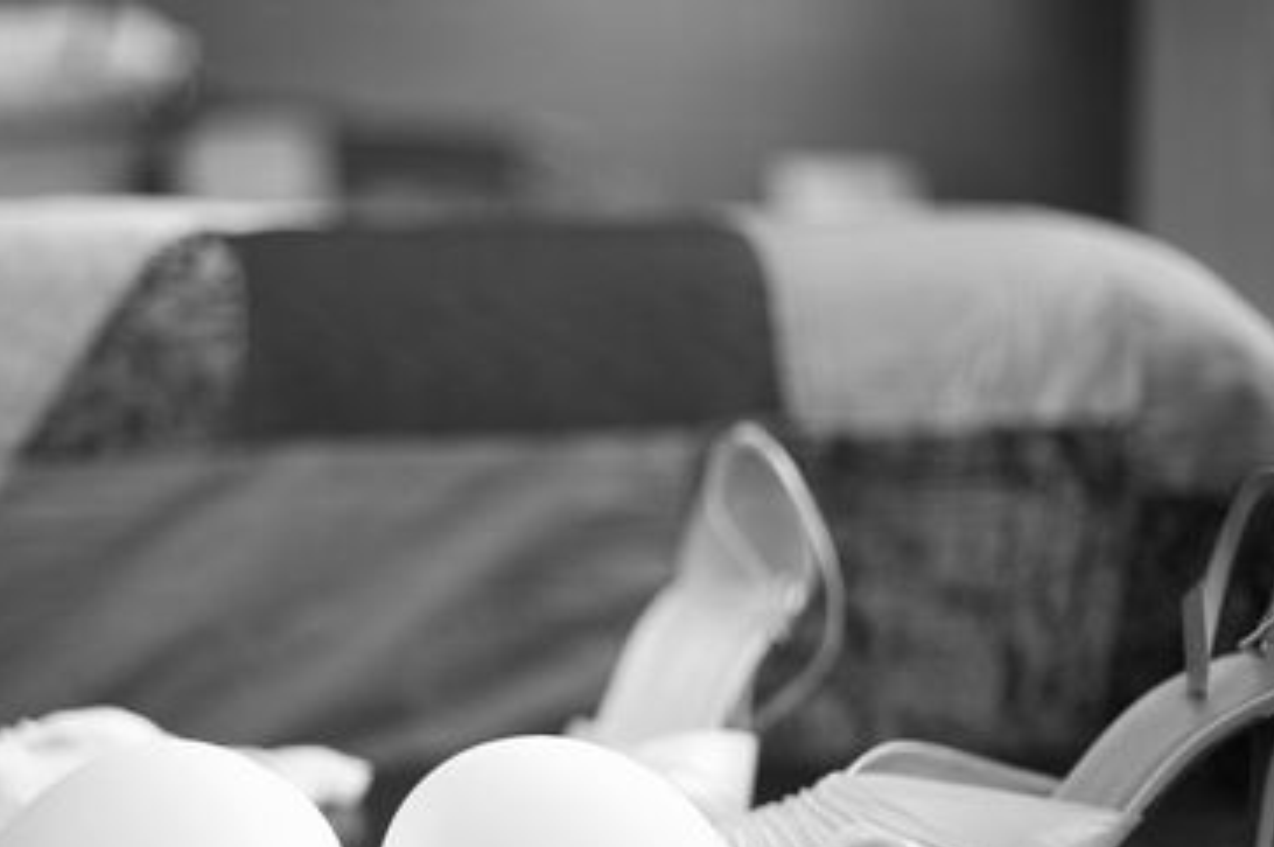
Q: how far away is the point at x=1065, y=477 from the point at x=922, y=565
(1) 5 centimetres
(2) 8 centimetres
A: (2)
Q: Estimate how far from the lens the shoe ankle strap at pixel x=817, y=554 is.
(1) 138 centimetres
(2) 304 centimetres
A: (1)
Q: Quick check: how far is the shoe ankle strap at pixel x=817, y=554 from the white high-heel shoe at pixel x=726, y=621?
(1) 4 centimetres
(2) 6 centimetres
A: (2)
